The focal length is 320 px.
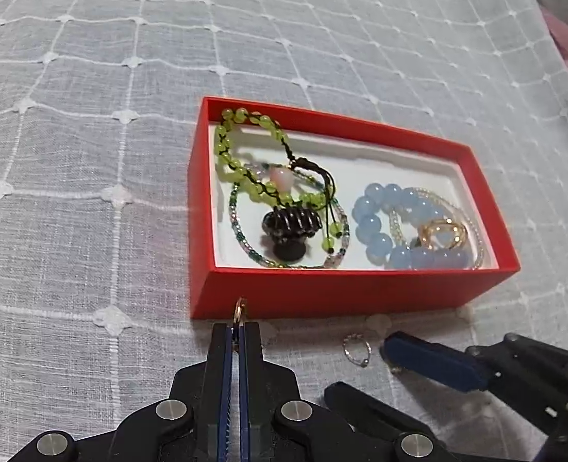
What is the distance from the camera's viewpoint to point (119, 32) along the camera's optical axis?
28.0 centimetres

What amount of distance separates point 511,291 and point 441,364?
0.447 ft

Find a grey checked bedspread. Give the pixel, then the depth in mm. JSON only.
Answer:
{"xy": [34, 141], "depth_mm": 193}

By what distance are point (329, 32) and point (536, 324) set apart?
379 mm

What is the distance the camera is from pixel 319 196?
0.615 feet

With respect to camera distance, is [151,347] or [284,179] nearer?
[151,347]

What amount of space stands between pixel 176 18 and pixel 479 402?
0.408 metres

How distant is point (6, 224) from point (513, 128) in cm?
54.4

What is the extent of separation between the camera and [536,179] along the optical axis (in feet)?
1.229

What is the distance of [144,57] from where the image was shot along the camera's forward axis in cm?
26.8

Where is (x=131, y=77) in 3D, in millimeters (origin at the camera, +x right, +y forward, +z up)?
(-113, 250, 116)

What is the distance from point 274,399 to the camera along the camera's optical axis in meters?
0.084

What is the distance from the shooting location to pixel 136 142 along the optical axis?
0.218 m

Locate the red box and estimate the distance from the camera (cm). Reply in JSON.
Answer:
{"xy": [343, 291], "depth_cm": 16.6}

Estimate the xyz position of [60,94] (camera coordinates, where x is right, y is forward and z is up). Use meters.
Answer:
(-0.156, 0.221, 0.098)

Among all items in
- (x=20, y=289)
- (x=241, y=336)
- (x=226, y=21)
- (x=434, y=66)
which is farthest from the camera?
(x=434, y=66)

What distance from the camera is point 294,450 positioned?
0.232 feet

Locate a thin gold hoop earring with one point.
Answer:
[238,310]

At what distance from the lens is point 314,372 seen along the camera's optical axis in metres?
0.180

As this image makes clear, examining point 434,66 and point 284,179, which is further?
point 434,66
